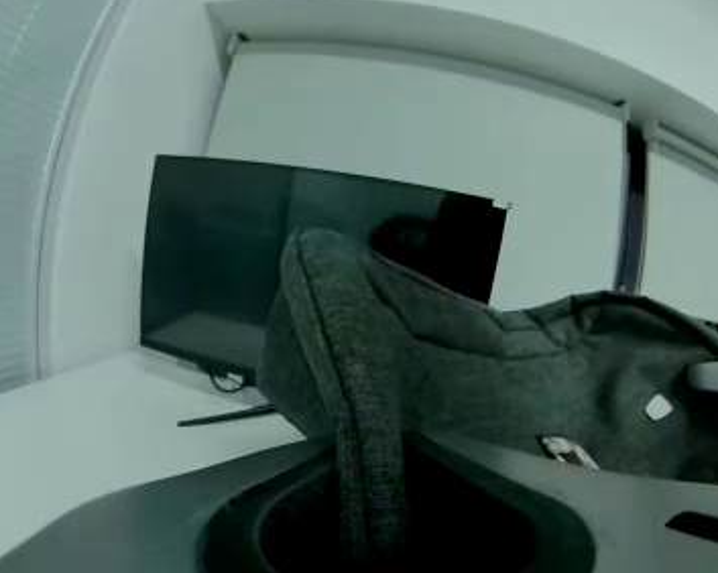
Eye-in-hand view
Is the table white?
Yes, it's white.
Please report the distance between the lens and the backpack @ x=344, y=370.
around 99 mm
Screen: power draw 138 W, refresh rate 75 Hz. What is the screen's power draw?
138 W.
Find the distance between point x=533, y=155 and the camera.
around 747 mm
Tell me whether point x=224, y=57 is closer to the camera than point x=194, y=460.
no
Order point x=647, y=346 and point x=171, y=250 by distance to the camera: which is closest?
point x=647, y=346
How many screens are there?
Just one.
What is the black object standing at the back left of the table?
It is a monitor or TV with a dark screen.
